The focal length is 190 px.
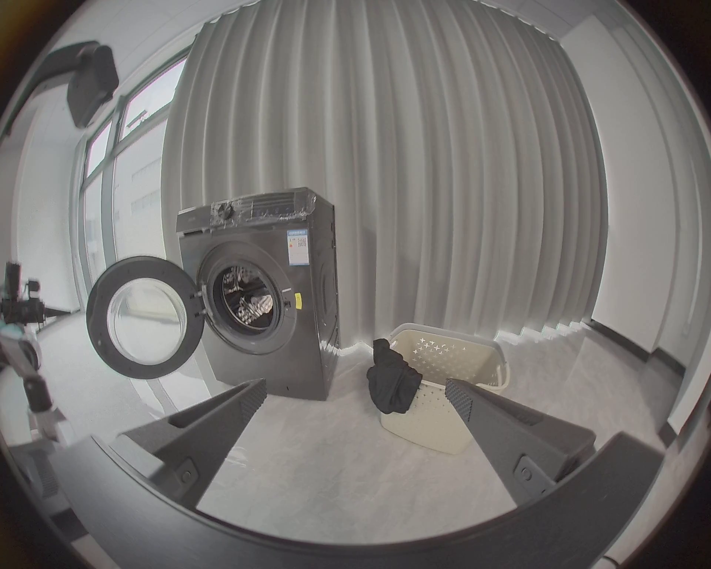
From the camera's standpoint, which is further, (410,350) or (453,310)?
(453,310)

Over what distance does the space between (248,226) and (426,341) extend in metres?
0.752

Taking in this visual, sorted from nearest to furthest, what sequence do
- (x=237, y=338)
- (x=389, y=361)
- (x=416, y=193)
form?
(x=389, y=361) → (x=237, y=338) → (x=416, y=193)

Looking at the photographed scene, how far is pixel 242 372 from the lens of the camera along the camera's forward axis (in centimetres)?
73.9

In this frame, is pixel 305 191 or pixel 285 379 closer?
pixel 305 191

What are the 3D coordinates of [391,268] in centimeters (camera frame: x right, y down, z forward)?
(19.9, -8.8, 106.1)

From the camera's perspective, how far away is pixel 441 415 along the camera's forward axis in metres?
0.465

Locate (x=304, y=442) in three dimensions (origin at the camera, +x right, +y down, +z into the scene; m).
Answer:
(-0.183, 0.566, 0.553)

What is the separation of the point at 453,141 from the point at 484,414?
117.0 centimetres

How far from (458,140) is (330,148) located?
2.203ft

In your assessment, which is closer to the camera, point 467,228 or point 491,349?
point 491,349

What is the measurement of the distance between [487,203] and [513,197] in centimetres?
19.7

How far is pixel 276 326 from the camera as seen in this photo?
0.662 metres

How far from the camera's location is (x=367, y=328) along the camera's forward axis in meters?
1.144

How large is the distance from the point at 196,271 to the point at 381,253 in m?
0.854

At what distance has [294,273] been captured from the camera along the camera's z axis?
59.5 cm

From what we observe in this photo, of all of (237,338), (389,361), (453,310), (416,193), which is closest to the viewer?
(389,361)

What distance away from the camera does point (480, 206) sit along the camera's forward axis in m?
0.895

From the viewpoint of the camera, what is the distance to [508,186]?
0.837m

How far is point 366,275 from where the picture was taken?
3.478 feet

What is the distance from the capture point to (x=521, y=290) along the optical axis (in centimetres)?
101.4

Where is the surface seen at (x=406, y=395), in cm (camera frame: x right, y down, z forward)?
(13.8, 30.4, 47.4)

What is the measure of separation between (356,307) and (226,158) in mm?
1194
